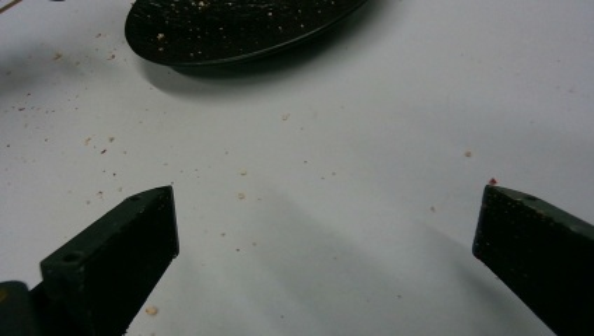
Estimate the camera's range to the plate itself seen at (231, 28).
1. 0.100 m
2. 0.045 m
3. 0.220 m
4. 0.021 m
3
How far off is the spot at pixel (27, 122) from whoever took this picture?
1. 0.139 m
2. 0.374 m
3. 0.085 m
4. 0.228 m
4
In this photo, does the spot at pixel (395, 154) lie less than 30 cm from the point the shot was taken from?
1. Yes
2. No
1
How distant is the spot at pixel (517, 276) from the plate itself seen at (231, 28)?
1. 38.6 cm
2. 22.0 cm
2
